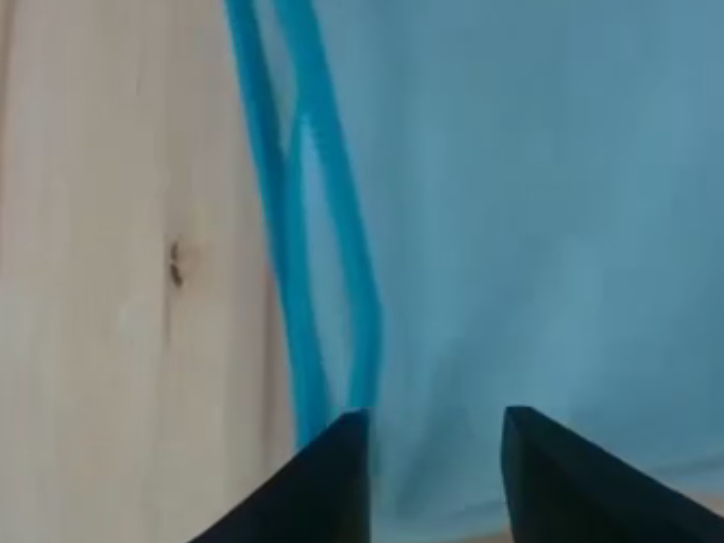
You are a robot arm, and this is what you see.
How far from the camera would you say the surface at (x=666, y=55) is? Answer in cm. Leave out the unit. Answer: 14.5
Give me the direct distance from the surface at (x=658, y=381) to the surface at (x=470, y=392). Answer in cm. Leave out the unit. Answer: 3.6
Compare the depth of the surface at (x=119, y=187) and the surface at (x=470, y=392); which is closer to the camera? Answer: surface at (x=470, y=392)
